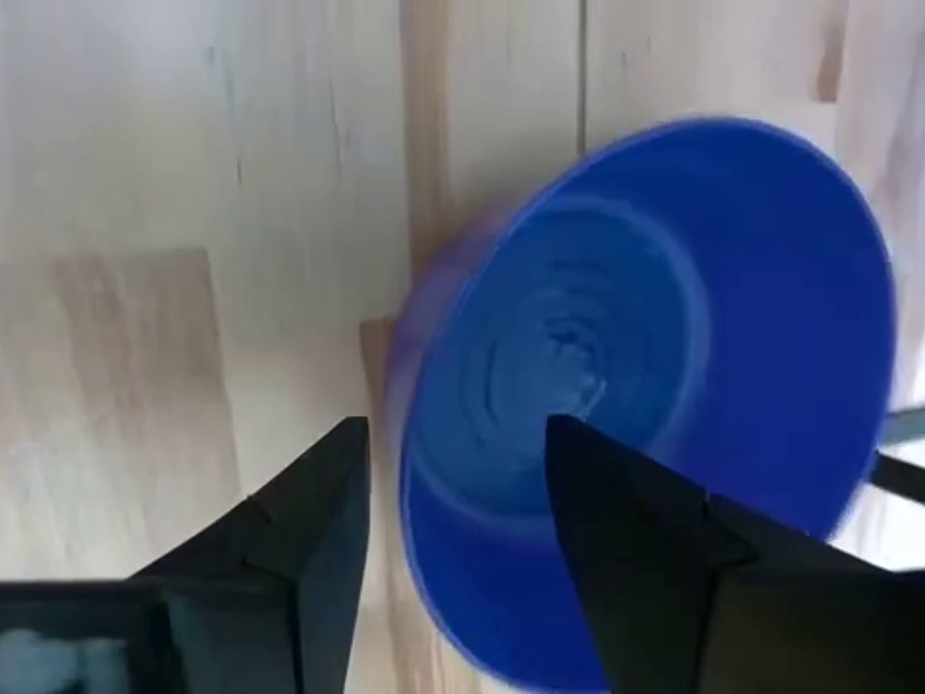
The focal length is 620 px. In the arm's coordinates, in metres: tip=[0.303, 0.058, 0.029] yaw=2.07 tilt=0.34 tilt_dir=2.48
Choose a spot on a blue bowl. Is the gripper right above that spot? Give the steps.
Blue bowl: at (667, 307)
Spot straight below the gripper: (405, 389)
Error right in the picture ≈ 0.074 m
Error up in the picture ≈ 0.016 m
Picture right, in the arm's axes = (cos(yaw), sin(yaw)) = (cos(2.07), sin(2.07)) = (-0.479, 0.878)
Picture up, in the arm's axes = (-sin(yaw), cos(yaw)) = (-0.878, -0.479)
Move = error right × picture right + error up × picture up = 0.074 × (-0.479, 0.878) + 0.016 × (-0.878, -0.479) = (-0.049, 0.057) m
Goal = tip + move = (0.303, 0.058) + (-0.049, 0.057) = (0.254, 0.115) m
Length of the move = √((-0.049)² + 0.057²) = 0.075 m
Lined up (within 0.02 m)? 0.075 ≥ 0.02, so no
